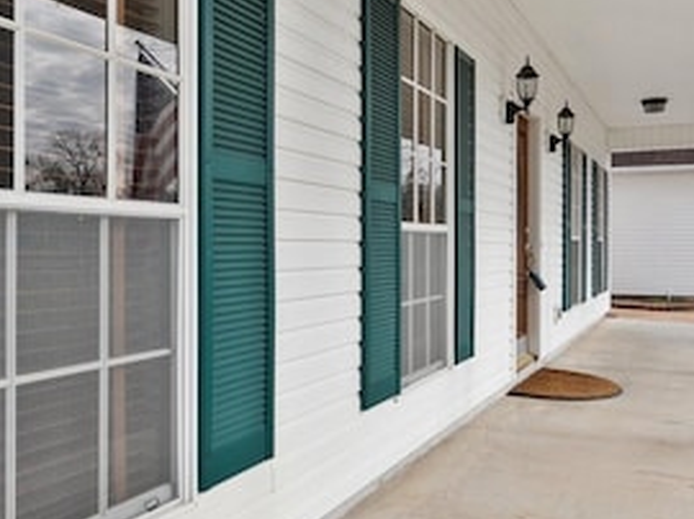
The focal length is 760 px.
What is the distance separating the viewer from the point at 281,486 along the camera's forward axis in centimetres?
288

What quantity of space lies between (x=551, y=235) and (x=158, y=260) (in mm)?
6029

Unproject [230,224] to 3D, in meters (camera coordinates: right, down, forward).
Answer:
(-0.39, -0.12, 2.54)

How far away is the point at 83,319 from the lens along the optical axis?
6.58ft

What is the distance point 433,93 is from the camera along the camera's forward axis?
4426mm

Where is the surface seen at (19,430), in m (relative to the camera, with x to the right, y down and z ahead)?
(-0.77, 0.41, 1.82)

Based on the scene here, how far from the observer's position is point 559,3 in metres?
5.92

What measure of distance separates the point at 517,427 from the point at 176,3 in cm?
360

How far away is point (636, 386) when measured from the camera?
6308mm

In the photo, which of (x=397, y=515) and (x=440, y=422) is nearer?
(x=397, y=515)

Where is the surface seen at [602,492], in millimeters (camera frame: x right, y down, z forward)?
(1254, 1137, 3685)

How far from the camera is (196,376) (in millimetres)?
2392

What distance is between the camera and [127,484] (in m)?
2.19

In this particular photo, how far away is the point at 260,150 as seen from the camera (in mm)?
2694

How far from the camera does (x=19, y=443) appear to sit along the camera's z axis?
1824 millimetres

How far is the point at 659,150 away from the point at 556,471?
1290 centimetres

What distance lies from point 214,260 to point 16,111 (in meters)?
0.83

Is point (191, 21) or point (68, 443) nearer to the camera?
point (68, 443)

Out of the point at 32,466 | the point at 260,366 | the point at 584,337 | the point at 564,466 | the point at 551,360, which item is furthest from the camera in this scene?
the point at 584,337

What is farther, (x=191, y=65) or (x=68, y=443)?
(x=191, y=65)

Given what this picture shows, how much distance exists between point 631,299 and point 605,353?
8206 millimetres

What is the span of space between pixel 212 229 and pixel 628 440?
330cm

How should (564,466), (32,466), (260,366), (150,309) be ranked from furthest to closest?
1. (564,466)
2. (260,366)
3. (150,309)
4. (32,466)
